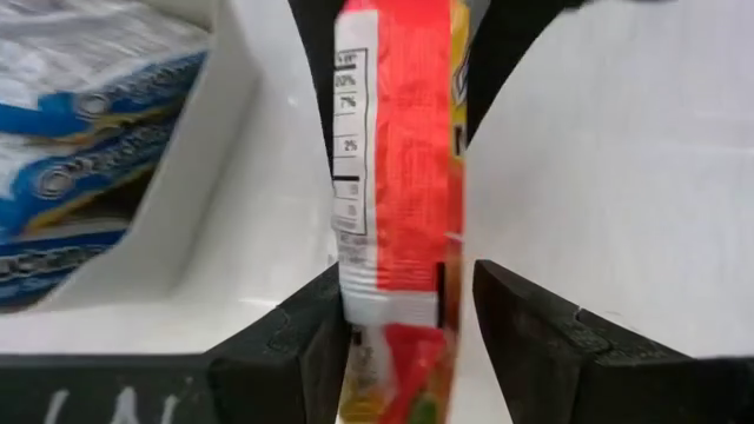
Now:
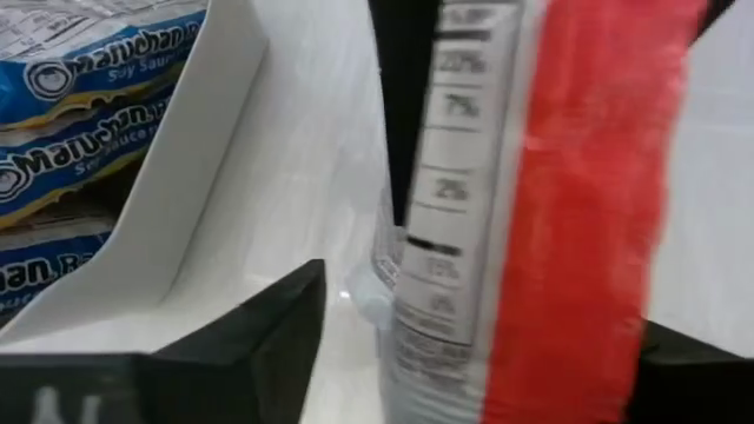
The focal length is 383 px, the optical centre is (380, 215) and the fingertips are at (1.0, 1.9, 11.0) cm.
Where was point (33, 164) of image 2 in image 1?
[76, 170]
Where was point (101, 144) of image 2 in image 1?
[126, 156]
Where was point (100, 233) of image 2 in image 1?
[118, 230]
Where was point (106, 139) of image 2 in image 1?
[130, 152]
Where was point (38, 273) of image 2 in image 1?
[73, 258]
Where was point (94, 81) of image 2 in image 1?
[124, 106]
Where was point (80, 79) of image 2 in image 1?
[114, 105]
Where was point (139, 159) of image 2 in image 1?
[151, 170]
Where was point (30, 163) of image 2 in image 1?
[74, 169]
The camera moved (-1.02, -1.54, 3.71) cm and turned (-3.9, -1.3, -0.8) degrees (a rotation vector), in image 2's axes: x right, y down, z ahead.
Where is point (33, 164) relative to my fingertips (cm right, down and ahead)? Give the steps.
Match in image 1: (76, 170)
Lens distortion: small
Without the rotation = (76, 170) rotated by (3.9, 1.3, 0.8) degrees = (88, 140)
Disparity in x = 88 − 33 = 55 px
Pixels from centre = 88 − 380 = -292 px
Depth = (focal length × move right − pixels from centre × move ahead) ÷ disparity = (383 × (-1.02) − (-292) × 3.71) ÷ 55 = (-390.66 − (-1083.32)) ÷ 55 = 692.66 ÷ 55 = 12.6 cm
Right of the camera ≈ -11.6 cm
Down from the camera ≈ -1.7 cm
Offset = (right, down, depth) − fingertips = (-11.6, -1.7, 12.6) − (1.0, 1.9, 11.0) = (-12.6, -3.6, 1.6) cm
Is that point where the fingertips would close? no
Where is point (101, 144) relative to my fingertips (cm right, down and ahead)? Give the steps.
Match in image 1: (126, 156)
Lens distortion: small
Without the rotation = (126, 156) rotated by (3.9, 1.3, 0.8) degrees = (136, 127)
Disparity in x = 136 − 101 = 35 px
Pixels from centre = 136 − 380 = -244 px
Depth = (focal length × move right − pixels from centre × move ahead) ÷ disparity = (383 × (-1.02) − (-244) × 3.71) ÷ 35 = (-390.66 − (-905.24)) ÷ 35 = 514.58 ÷ 35 = 14.7 cm
Right of the camera = (x − centre x) × depth ÷ focal length = (101 − 380) × 14.7 ÷ 383 = -10.7 cm
Down from the camera = (y − centre y) × depth ÷ focal length = (144 − 215) × 14.7 ÷ 383 = -2.7 cm
Offset = (right, down, depth) − fingertips = (-10.7, -2.7, 14.7) − (1.0, 1.9, 11.0) = (-11.7, -4.6, 3.7) cm
Is that point where the fingertips would close? no
